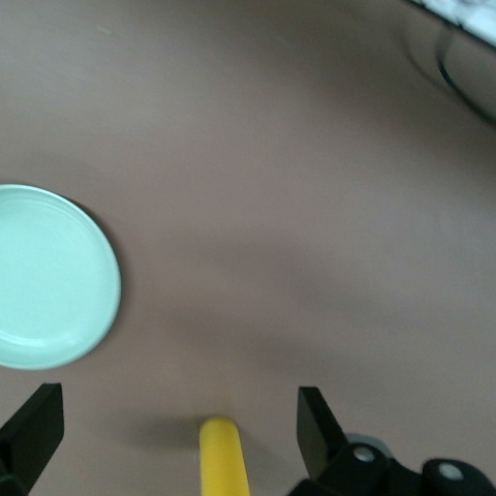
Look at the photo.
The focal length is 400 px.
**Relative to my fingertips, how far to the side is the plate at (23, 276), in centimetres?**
left by 19.0 cm

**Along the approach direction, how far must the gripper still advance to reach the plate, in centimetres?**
~27.3 cm

